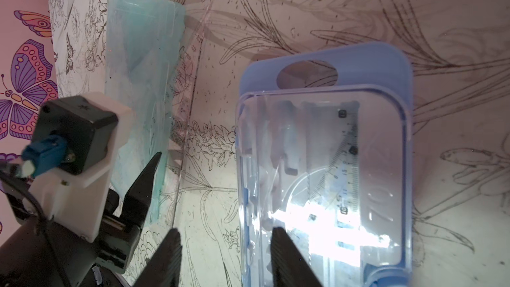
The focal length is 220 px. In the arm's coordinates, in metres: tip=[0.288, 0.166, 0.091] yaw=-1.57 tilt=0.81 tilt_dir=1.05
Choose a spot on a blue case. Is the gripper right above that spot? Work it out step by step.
Blue case: at (323, 141)
Spot straight below the gripper: (296, 190)
Error right in the image ≈ 0.016 m
Error up in the image ≈ 0.033 m
Image right, in the arm's axes = (cos(yaw), sin(yaw)) = (cos(-1.57), sin(-1.57)) = (0.001, -1.000)
Image up, in the arm's axes = (-sin(yaw), cos(yaw)) = (1.000, 0.001)
Move = error right × image right + error up × image up = 0.016 × (0.001, -1.000) + 0.033 × (1.000, 0.001) = (0.033, -0.016) m
New position = tip + move = (0.288, 0.166) + (0.033, -0.016) = (0.321, 0.150) m
Length of the move = √(0.033² + (-0.016)²) = 0.037 m
Lined up (within 0.02 m)? 0.037 ≥ 0.02, so no
